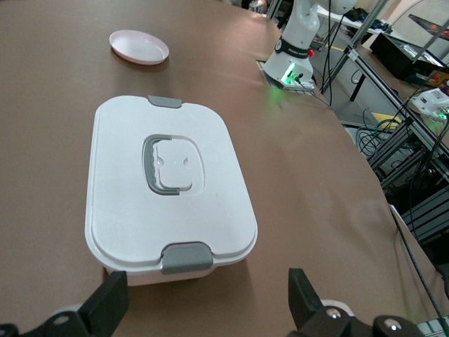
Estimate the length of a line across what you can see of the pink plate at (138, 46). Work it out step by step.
Actual size ≈ 18.2 cm
Edges: (109, 39), (167, 55)
Size in the image = √((167 - 109)² + (55 - 39)²) = 60 px
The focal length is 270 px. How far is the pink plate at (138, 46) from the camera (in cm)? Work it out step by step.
Distance = focal length · actual size / size in the image = 270 · 18.2 / 60 = 81.9 cm
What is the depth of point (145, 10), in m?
1.12
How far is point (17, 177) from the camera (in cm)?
49.7
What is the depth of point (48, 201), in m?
0.49
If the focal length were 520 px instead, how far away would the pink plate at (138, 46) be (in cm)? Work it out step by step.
Distance = focal length · actual size / size in the image = 520 · 18.2 / 60 = 157.7 cm
